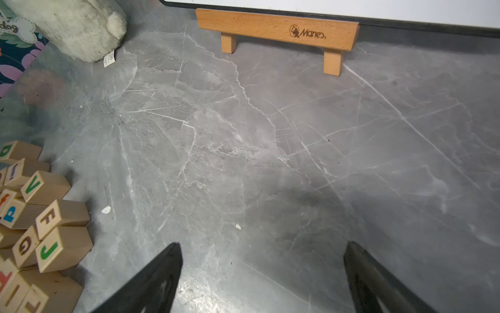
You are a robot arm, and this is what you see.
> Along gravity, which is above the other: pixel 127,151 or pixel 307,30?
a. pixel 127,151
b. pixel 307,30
b
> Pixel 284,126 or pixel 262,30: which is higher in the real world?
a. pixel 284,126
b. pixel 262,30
b
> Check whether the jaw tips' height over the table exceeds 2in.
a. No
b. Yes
b
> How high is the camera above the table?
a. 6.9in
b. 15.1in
a
